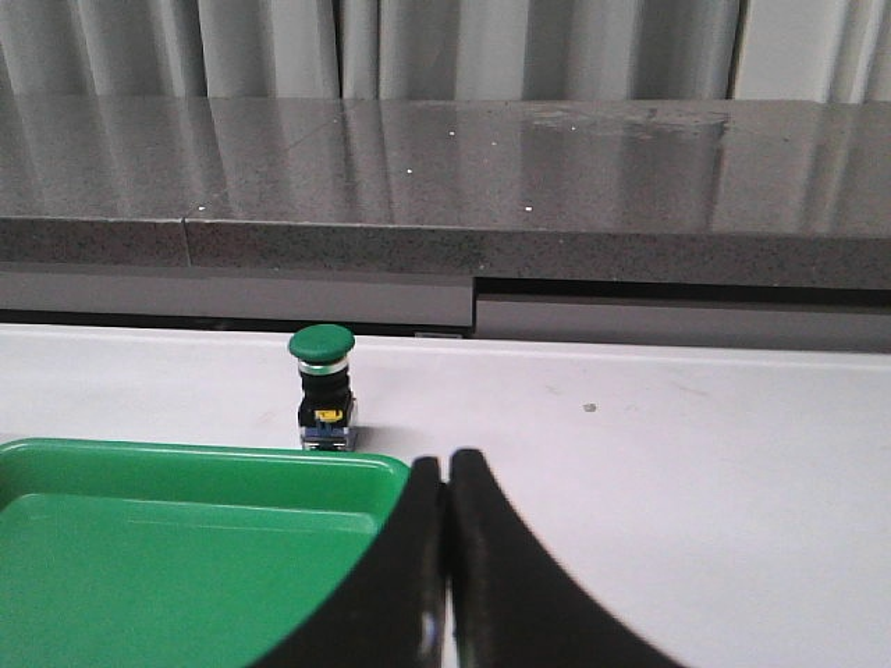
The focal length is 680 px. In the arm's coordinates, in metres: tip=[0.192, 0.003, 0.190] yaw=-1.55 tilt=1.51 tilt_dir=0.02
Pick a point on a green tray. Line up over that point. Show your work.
Green tray: at (149, 555)
Spot straight below the gripper: below the image
Error right in the image ≈ -0.152 m
Error up in the image ≈ 0.176 m
Image right, in the arm's axes = (cos(yaw), sin(yaw)) = (cos(-1.55), sin(-1.55)) = (0.021, -1.000)
Image up, in the arm's axes = (-sin(yaw), cos(yaw)) = (1.000, 0.021)
Move = error right · image right + error up · image up = -0.152 · (0.021, -1.000) + 0.176 · (1.000, 0.021) = (0.173, 0.156) m
Goal = tip + move = (0.192, 0.003) + (0.173, 0.156) = (0.365, 0.159) m
Distance to move = √(0.173² + 0.156²) = 0.233 m
Lined up before moving (within 0.02 m)? 0.233 ≥ 0.02, so no
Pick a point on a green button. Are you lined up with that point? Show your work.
Green button: at (316, 344)
Spot straight below the gripper: below the image
Error right in the image ≈ -0.077 m
Error up in the image ≈ 0.260 m
Image right, in the arm's axes = (cos(yaw), sin(yaw)) = (cos(-1.55), sin(-1.55)) = (0.021, -1.000)
Image up, in the arm's axes = (-sin(yaw), cos(yaw)) = (1.000, 0.021)
Move = error right · image right + error up · image up = -0.077 · (0.021, -1.000) + 0.260 · (1.000, 0.021) = (0.258, 0.082) m
Goal = tip + move = (0.192, 0.003) + (0.258, 0.082) = (0.450, 0.085) m
Distance to move = √(0.258² + 0.082²) = 0.271 m
Lined up (within 0.02 m)? 0.271 ≥ 0.02, so no
